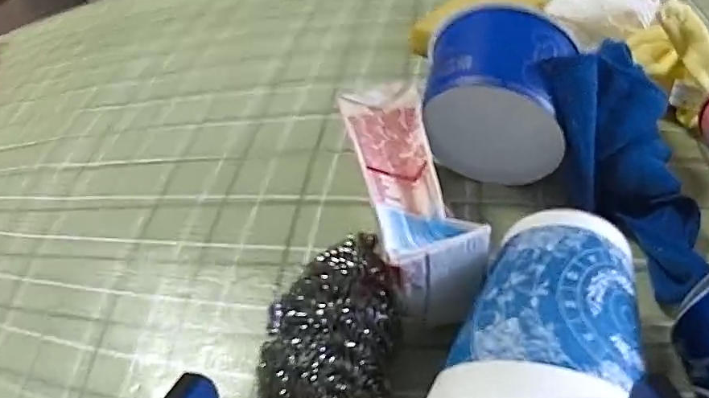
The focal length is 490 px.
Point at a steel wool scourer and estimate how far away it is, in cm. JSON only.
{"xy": [334, 354], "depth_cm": 14.6}
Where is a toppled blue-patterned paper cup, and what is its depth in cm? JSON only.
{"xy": [542, 356], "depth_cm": 11.8}
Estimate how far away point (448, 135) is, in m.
0.22
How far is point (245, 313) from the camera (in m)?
0.20
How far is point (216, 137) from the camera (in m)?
0.28
